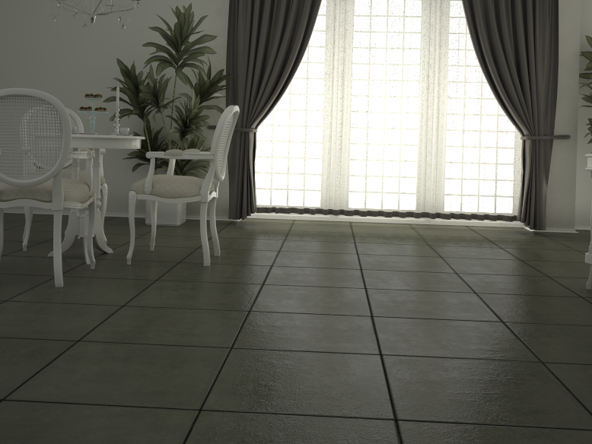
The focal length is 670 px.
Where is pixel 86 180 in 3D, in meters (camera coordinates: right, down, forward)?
(-1.25, -0.25, 4.01)

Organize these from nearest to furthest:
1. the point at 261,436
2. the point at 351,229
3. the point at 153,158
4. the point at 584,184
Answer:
the point at 261,436
the point at 153,158
the point at 351,229
the point at 584,184

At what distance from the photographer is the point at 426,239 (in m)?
5.94

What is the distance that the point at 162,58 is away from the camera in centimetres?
608

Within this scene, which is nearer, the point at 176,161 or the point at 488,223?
the point at 176,161

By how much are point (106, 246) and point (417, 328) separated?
2522 millimetres

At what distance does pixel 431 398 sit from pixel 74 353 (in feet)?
4.31

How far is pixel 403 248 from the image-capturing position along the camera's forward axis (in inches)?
212

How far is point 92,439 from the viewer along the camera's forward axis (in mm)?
1893

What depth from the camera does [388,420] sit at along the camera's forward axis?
2078 millimetres

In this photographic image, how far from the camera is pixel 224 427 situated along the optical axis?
6.53 ft

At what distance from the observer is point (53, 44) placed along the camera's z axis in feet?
22.4

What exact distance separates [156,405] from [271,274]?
2096mm

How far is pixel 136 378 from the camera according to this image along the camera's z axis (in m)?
2.36

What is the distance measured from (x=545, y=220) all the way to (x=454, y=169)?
1037mm

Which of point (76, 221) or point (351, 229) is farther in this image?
point (351, 229)

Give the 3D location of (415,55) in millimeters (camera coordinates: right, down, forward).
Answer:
(1208, -1676, 6619)

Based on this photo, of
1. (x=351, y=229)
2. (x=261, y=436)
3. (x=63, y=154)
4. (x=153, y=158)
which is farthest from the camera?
(x=351, y=229)

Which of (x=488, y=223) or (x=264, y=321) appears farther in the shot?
(x=488, y=223)

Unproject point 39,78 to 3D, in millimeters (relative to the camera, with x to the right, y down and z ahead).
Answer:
(-2684, -1494, 6889)

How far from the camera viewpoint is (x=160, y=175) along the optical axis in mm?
4535

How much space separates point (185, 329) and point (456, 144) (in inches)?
177

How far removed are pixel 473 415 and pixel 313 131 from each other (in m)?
4.88
